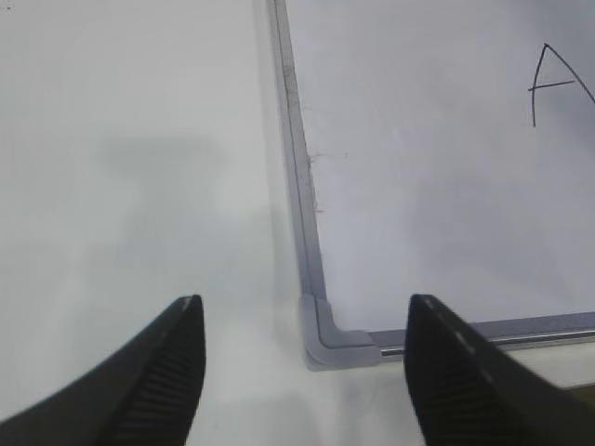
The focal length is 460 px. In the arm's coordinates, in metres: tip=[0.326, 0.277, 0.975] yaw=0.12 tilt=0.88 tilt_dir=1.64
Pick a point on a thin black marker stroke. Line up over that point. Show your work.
Thin black marker stroke: pixel (546, 45)
Where the gripper would land: (285, 405)
Error right in the picture ≈ 0.233 m
Error up in the picture ≈ 0.309 m
Picture right, in the arm's axes = (cos(yaw), sin(yaw)) = (cos(0.12), sin(0.12)) = (0.993, 0.120)
Picture up, in the arm's axes = (-sin(yaw), cos(yaw)) = (-0.120, 0.993)
Move = error right × picture right + error up × picture up = 0.233 × (0.993, 0.120) + 0.309 × (-0.120, 0.993) = (0.194, 0.335) m
Target = tip + move = (0.326, 0.277) + (0.194, 0.335) = (0.520, 0.612) m
Distance to move = √(0.194² + 0.335²) = 0.387 m
Lined up to begin with (within 0.02 m)? 0.387 ≥ 0.02, so no
